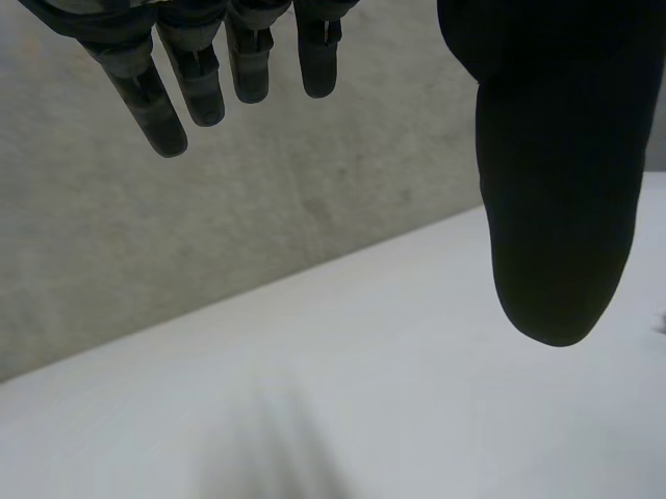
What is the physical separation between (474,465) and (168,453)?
0.847 feet

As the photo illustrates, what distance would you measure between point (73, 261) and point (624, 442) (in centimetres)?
70.3

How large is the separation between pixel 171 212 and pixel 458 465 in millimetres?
567

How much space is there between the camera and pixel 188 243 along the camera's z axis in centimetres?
68.2

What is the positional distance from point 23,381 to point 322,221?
20.95 inches

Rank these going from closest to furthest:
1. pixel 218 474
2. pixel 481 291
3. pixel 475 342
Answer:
pixel 218 474 < pixel 475 342 < pixel 481 291

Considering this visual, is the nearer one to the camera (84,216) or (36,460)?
(36,460)

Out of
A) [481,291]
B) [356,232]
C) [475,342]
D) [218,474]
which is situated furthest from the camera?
[356,232]

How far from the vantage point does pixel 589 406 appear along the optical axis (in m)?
0.28

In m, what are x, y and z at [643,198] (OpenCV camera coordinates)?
(0.494, -0.088, 0.646)

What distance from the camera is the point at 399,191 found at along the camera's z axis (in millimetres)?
797

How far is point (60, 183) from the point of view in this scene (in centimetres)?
60.3

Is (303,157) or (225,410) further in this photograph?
(303,157)

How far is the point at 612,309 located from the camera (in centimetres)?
37.7

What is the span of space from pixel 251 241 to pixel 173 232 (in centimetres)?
12.9

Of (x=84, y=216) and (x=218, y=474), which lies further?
(x=84, y=216)

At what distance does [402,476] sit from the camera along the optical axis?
0.27 metres

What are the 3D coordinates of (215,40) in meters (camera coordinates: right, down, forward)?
(-0.185, -0.334, 0.635)

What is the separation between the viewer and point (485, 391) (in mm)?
321

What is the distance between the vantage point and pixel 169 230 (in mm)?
667

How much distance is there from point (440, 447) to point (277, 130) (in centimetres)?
56.5

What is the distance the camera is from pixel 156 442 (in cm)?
37.5

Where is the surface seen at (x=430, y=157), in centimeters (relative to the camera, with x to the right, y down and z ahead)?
(19.0, -18.9, 80.6)
